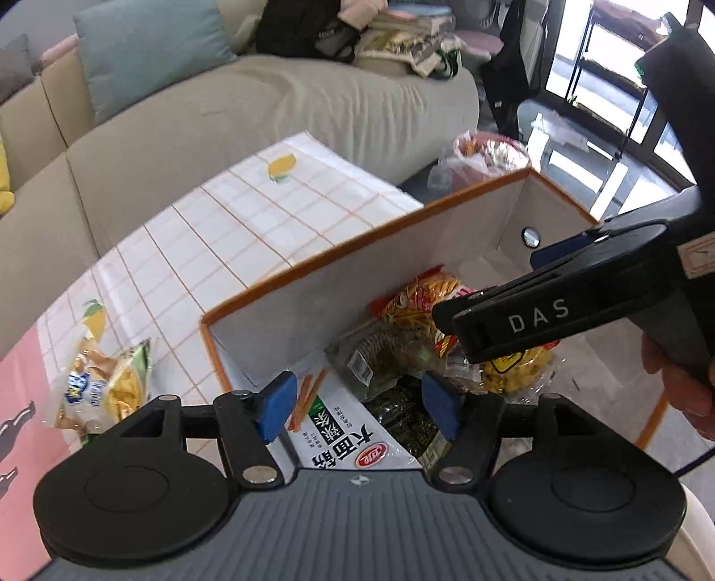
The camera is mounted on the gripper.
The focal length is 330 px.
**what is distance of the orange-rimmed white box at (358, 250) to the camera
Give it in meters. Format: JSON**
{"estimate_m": 0.202}

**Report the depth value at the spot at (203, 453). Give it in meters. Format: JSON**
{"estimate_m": 0.221}

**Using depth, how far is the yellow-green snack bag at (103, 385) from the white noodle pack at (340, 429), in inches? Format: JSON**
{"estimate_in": 7.7}

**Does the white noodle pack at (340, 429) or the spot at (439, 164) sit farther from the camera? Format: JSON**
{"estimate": "spot at (439, 164)"}

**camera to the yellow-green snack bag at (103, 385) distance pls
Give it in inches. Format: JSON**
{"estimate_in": 8.0}

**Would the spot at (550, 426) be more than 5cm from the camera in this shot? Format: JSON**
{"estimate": true}

